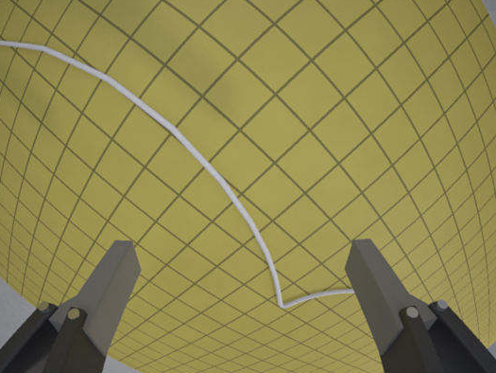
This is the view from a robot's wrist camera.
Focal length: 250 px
The hand-frame displacement from the fingertips to the point at (249, 368) is 1 cm right, 24 cm down and 5 cm forward.
Lining up the fingers on the point at (145, 295) means moving them 9 cm left and 10 cm down.
Only counting the approach direction, the point at (145, 295) is forward of the fingertip plane by 6 cm.
